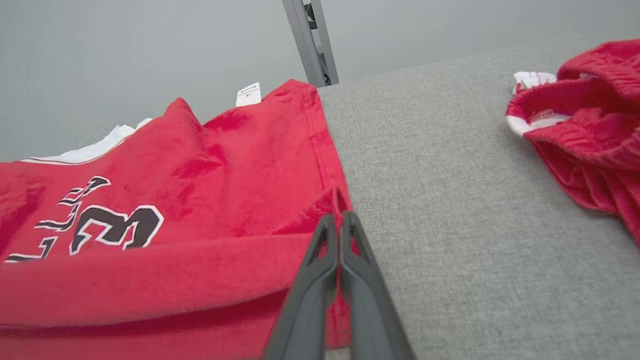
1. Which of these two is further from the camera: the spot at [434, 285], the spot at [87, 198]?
the spot at [87, 198]
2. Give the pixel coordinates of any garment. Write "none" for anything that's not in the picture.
[186, 173]
